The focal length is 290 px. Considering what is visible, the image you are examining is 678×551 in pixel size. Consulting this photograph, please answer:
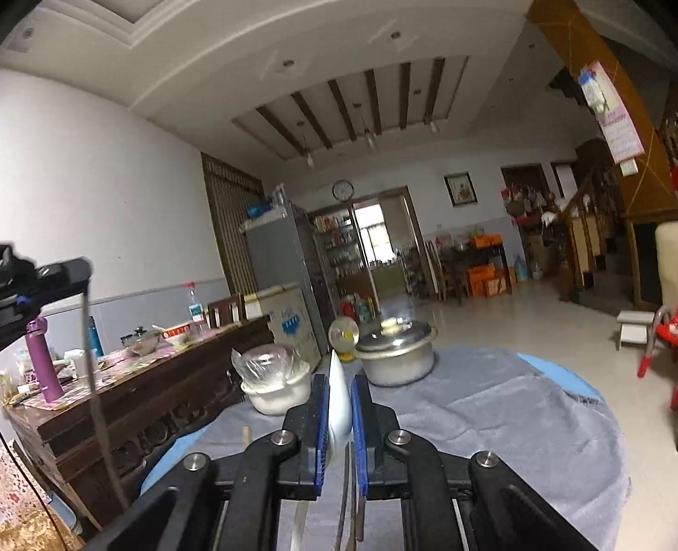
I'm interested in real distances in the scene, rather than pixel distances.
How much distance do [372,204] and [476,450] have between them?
4.939 metres

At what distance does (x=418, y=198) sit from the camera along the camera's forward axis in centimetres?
470.0

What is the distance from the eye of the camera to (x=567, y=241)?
235.3cm

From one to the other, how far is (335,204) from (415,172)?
152.8 centimetres

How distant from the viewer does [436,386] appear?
557mm

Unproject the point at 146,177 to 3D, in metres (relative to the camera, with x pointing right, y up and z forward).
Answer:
(-1.544, 0.847, 1.824)

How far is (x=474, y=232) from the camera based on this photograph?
4413 mm

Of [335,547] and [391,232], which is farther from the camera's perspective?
[391,232]

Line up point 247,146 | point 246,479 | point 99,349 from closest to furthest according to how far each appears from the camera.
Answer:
point 246,479 < point 99,349 < point 247,146

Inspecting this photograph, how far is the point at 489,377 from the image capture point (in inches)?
20.38

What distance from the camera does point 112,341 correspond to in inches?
49.12

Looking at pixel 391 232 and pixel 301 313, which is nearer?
pixel 301 313

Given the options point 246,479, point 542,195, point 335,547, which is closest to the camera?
point 246,479

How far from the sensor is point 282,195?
3.263m

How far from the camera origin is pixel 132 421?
0.425m

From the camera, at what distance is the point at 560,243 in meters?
2.405

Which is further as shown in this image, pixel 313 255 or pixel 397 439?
pixel 313 255

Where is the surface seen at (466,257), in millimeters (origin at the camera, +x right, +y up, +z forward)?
(1959, 310, 4082)

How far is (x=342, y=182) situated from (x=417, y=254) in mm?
1849

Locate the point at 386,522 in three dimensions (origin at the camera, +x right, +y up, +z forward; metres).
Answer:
(0.058, -0.284, 0.236)

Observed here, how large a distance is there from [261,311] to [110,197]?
1402 millimetres

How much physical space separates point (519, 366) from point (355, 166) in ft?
15.847

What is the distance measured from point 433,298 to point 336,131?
3.144m
